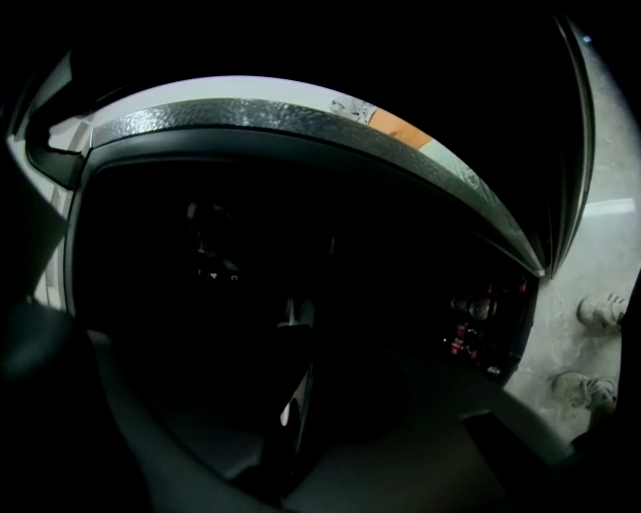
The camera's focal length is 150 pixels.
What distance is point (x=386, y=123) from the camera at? 37.0 cm.
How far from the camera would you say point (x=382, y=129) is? 38.2 cm.
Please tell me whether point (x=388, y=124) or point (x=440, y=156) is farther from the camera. Point (x=388, y=124).
